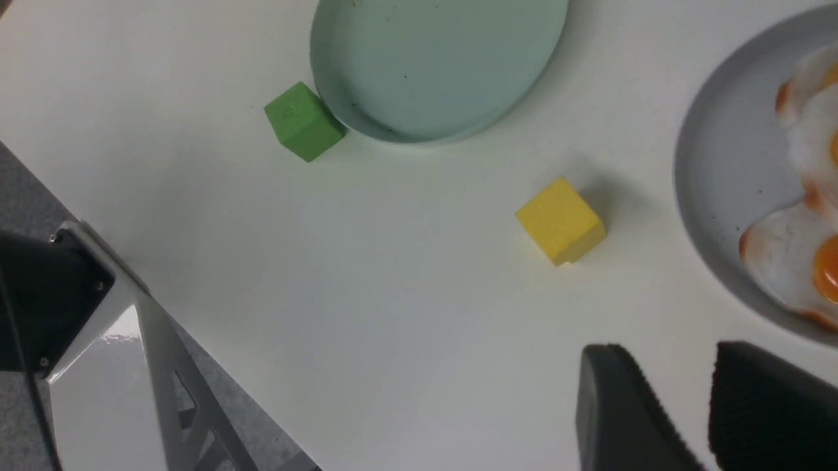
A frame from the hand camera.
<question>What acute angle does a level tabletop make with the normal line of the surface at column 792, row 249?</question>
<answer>87 deg</answer>
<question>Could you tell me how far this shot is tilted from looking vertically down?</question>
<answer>27 deg</answer>
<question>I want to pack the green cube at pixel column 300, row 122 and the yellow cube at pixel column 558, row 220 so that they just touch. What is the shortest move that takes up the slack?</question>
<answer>154 millimeters</answer>
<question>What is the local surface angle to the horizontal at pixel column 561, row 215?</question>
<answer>2 deg</answer>
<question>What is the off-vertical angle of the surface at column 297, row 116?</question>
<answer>89 deg</answer>
